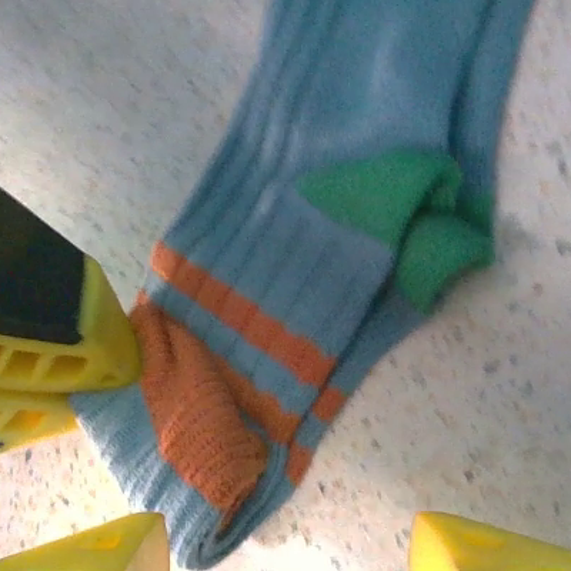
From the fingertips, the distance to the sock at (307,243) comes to 95mm.
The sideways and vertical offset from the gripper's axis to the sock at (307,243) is 6mm right and 23mm up.
